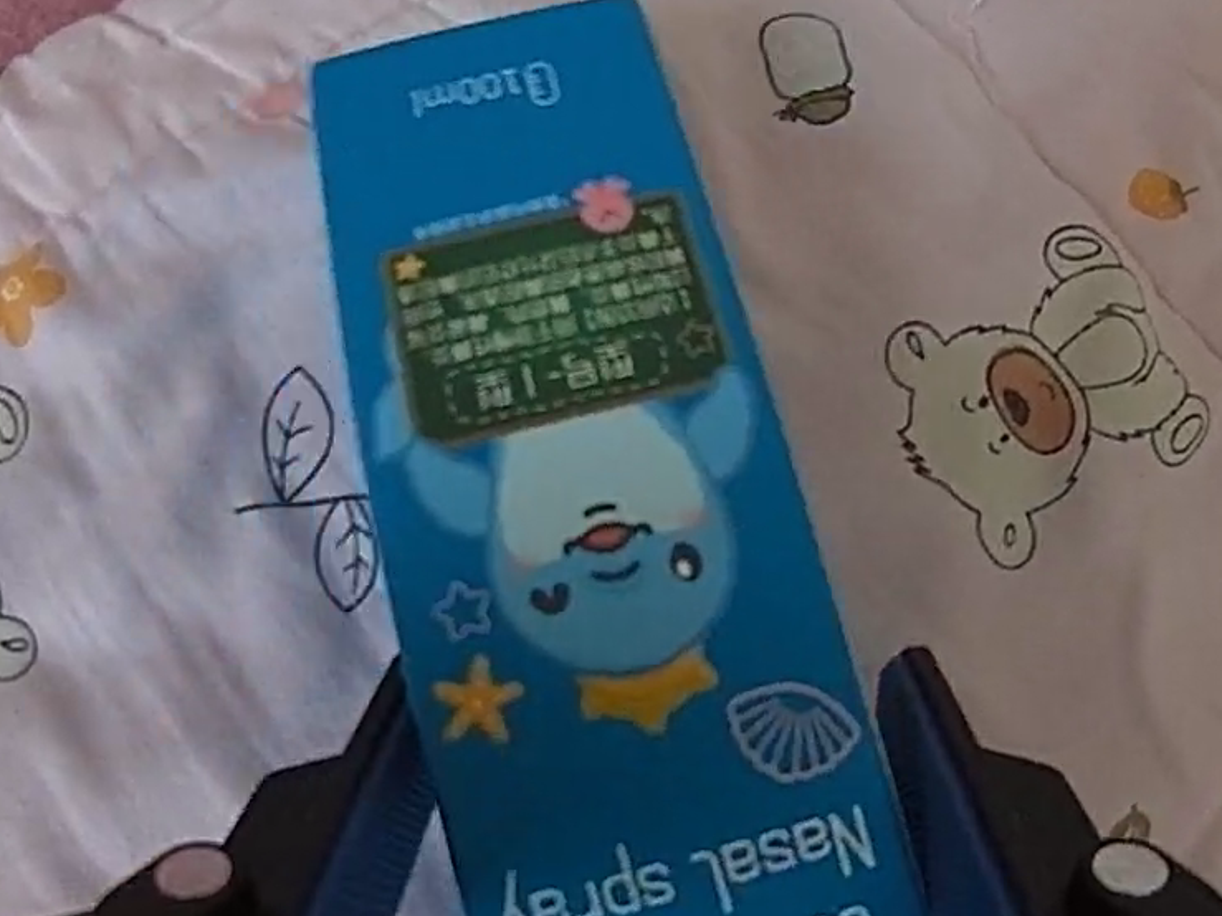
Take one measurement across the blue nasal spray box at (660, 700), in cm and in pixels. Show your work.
True span ≈ 4.5 cm
Edges: (432, 763), (847, 649)
Apparent span = sqrt((847 - 432)^2 + (763 - 649)^2) = 430 px
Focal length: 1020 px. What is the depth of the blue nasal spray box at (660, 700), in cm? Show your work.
Depth = focal length * true span / apparent span = 1020 * 4.5 / 430 = 10.7 cm
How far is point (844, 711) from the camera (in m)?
0.10
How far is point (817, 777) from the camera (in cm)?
10.0
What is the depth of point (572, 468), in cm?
11.1
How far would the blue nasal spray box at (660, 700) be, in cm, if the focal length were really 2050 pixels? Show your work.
Depth = focal length * true span / apparent span = 2050 * 4.5 / 430 = 21.5 cm
